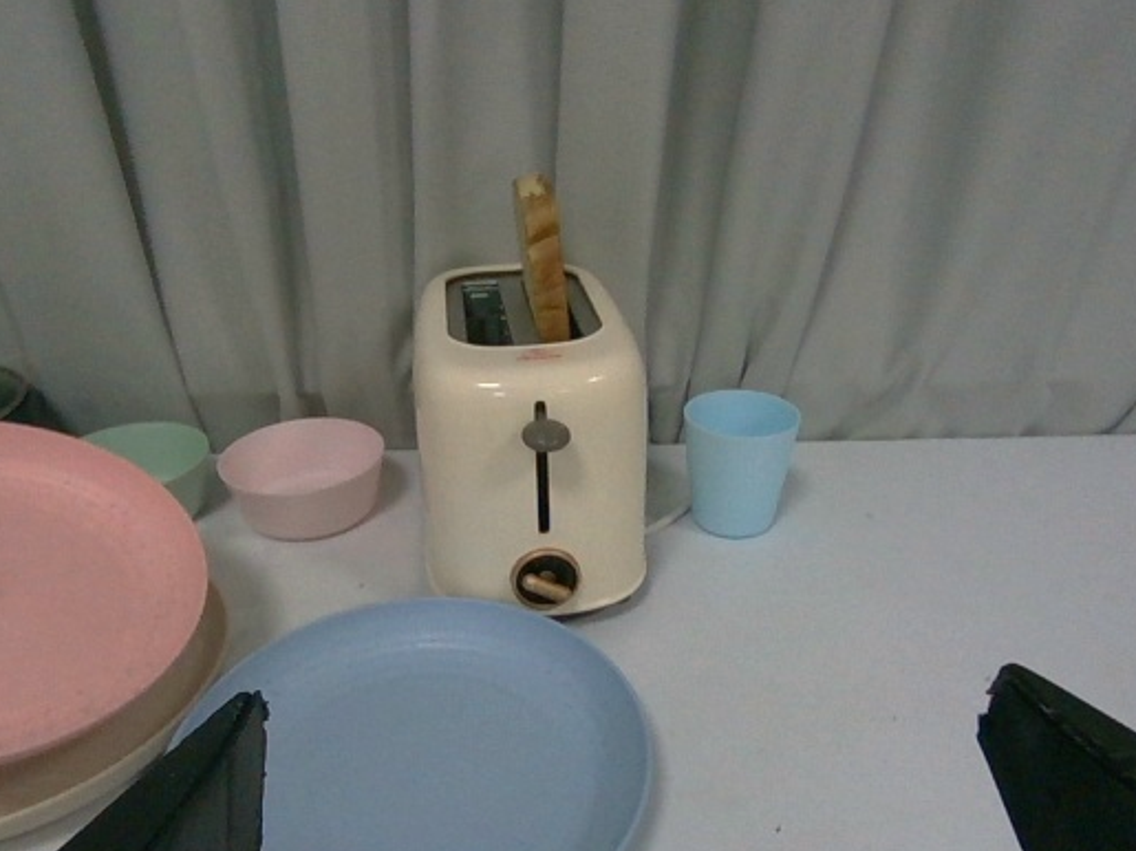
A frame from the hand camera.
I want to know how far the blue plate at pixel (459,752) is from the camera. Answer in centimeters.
43 cm

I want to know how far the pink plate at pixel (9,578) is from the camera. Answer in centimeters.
45 cm

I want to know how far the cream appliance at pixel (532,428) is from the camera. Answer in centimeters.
44 cm

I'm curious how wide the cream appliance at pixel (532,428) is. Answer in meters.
0.12 m

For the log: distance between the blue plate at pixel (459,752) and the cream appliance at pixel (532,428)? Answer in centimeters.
16 cm

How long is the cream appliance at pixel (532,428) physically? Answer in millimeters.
179 mm

